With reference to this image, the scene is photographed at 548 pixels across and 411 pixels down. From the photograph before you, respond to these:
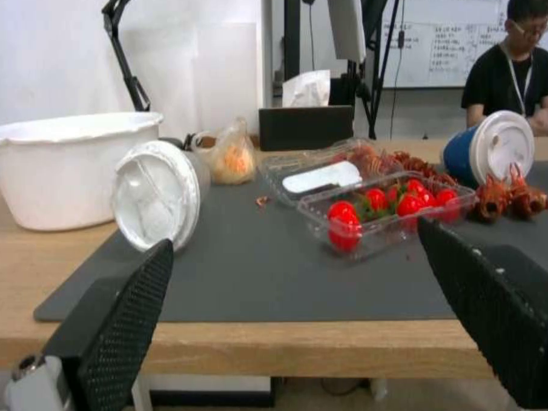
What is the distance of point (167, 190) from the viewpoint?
0.946ft

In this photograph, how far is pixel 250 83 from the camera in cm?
77.2

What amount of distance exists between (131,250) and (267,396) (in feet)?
3.053

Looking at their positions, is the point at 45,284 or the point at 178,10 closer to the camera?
the point at 45,284

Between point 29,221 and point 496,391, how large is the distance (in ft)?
4.935

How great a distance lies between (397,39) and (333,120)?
2073 mm

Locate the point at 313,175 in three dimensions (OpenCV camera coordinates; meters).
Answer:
(0.058, -0.033, 0.438)

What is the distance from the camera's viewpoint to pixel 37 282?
0.282 meters

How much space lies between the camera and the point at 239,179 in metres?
0.507

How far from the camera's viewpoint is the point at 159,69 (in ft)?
2.663

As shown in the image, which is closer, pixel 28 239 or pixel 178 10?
pixel 28 239

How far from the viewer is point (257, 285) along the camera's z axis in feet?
0.873

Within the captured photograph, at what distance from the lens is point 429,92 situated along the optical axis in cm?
268.5

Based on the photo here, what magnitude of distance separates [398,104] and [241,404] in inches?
94.84

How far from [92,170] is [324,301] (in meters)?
0.302

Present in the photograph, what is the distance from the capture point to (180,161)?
0.292 m

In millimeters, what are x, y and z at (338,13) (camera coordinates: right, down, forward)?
(304, -680, 1404)

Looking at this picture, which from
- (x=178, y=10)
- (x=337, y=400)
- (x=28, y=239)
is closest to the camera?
(x=28, y=239)

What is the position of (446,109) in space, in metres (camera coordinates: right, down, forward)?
(1.577, -0.656, 2.728)

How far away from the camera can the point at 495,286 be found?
0.256 feet

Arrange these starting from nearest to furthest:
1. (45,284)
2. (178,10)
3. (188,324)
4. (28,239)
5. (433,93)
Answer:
1. (188,324)
2. (45,284)
3. (28,239)
4. (178,10)
5. (433,93)

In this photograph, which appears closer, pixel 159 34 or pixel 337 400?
pixel 159 34

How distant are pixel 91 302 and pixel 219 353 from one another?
14.6 centimetres
